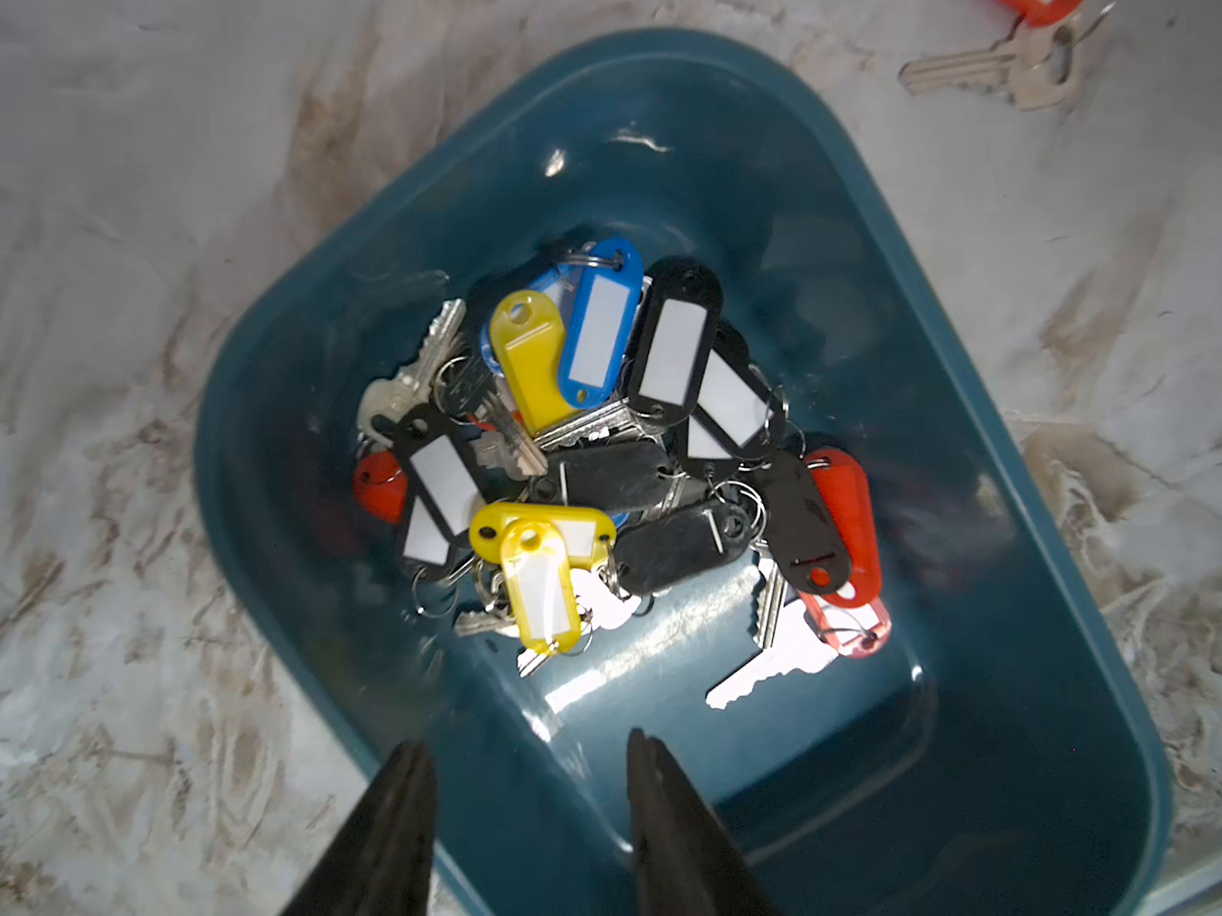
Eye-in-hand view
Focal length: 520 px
Pretend the robot grabs the black tag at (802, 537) and brings it to the yellow-tagged key at (530, 334). Does the gripper carry it left or right in the frame?
[A] right [B] left
[B] left
Pick the silver key at (391, 396) as your reference: is the black tag to the left or to the right in the frame?
[A] left [B] right
[B] right
Toward the silver key at (391, 396): must the black-tagged key at (694, 541) shift left or right in the frame?
[A] left [B] right
[A] left
Is the width of the yellow-tagged key at (530, 334) shorter than 4.3 centimeters?
[A] Yes [B] No
[A] Yes
